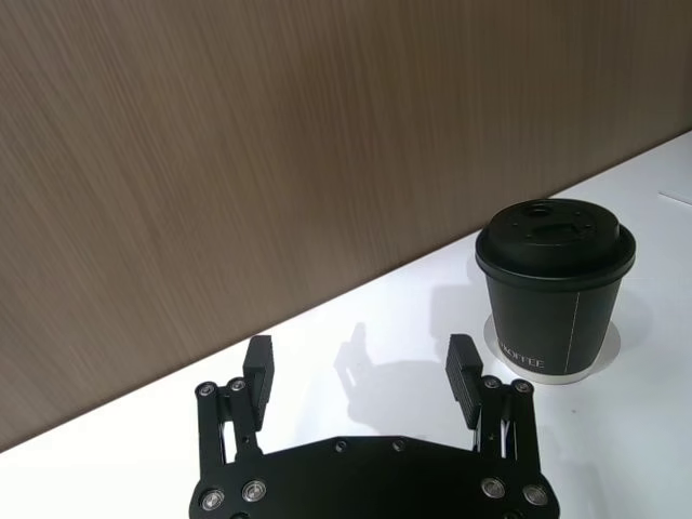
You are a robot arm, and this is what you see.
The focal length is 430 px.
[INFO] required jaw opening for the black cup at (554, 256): 3.4 inches
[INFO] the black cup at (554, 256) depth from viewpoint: 8.9 inches
